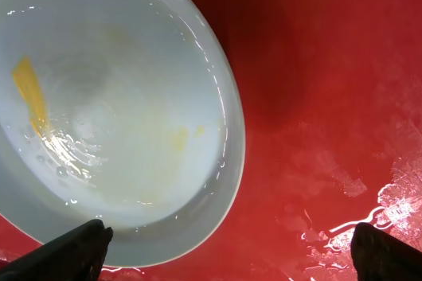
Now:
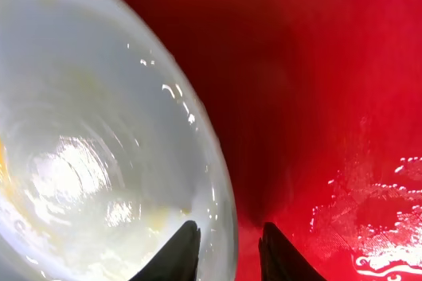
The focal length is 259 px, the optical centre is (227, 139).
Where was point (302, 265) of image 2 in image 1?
on the gripper
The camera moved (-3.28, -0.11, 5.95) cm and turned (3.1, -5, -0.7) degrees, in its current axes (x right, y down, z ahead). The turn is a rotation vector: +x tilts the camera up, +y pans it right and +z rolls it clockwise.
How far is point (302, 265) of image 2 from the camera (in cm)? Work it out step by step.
Same point in image 1: it moves with the camera, so can't triangulate
Depth by eye ≈ 6.2 cm
